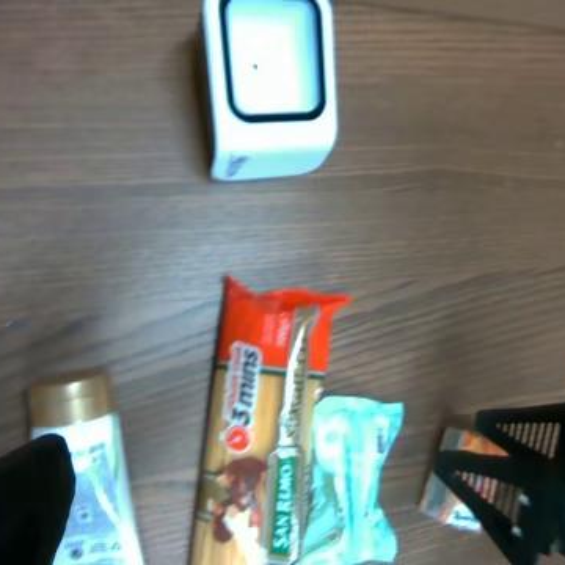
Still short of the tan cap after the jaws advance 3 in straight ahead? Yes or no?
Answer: yes
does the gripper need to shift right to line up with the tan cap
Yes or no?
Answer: no
